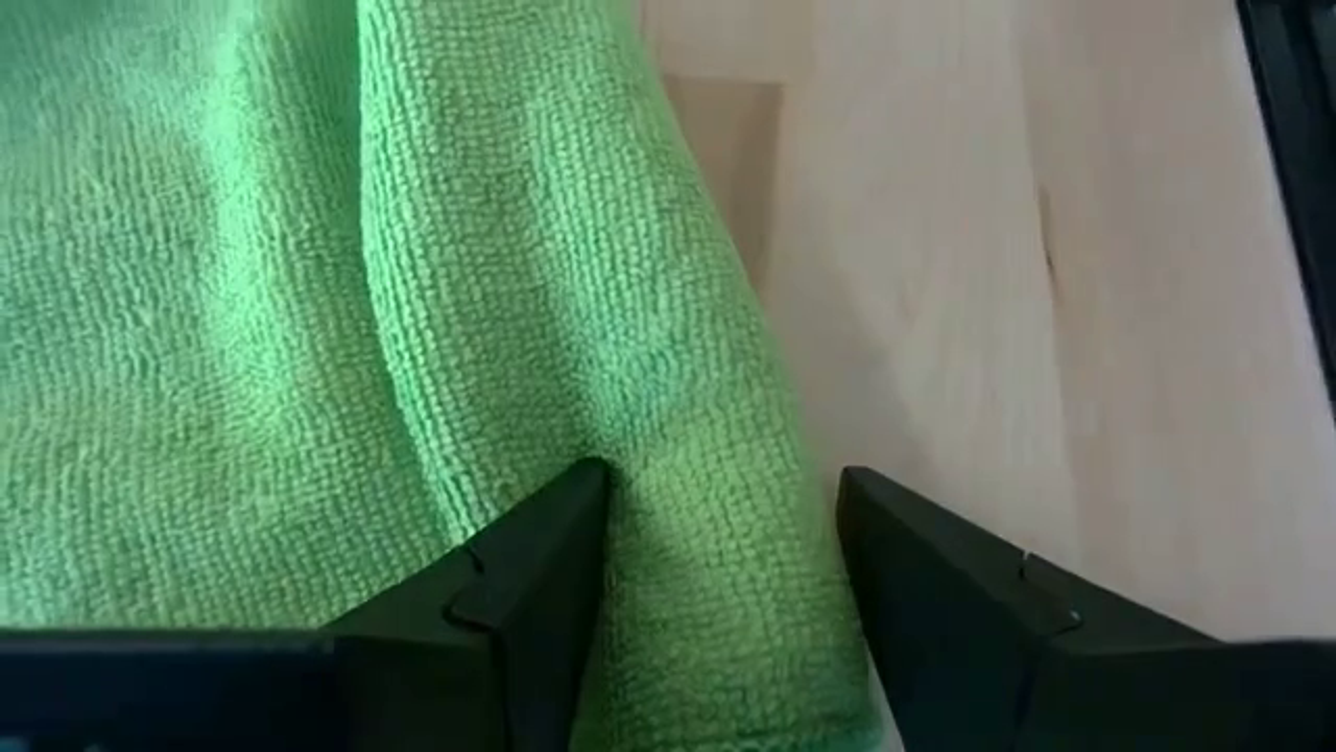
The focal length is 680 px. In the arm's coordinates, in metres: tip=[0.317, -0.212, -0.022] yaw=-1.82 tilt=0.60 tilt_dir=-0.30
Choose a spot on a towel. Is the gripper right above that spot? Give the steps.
Towel: pixel (372, 283)
Spot straight below the gripper: (736, 500)
Gap right in the picture ~ -0.058 m
Gap up in the picture ~ 0.034 m
Picture right, in the arm's axes = (cos(yaw), sin(yaw)) = (cos(-1.82), sin(-1.82)) = (-0.247, -0.969)
Picture up, in the arm's axes = (-sin(yaw), cos(yaw)) = (0.969, -0.247)
Move = gap right * picture right + gap up * picture up = -0.058 * (-0.247, -0.969) + 0.034 * (0.969, -0.247) = (0.047, 0.048) m
New position = tip + move = (0.317, -0.212) + (0.047, 0.048) = (0.364, -0.164) m
Distance to move = sqrt(0.047**2 + 0.048**2) = 0.067 m
Lined up (within 0.02 m)? 0.067 >= 0.02, so no
